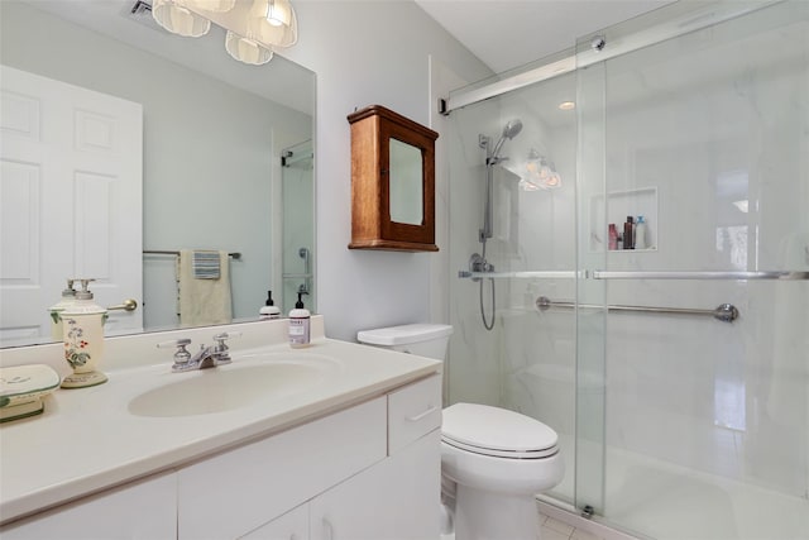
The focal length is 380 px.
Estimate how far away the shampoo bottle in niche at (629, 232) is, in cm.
203.5
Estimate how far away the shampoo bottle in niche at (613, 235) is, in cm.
195.6
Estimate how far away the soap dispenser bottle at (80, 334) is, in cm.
79.6
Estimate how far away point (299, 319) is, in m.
1.212
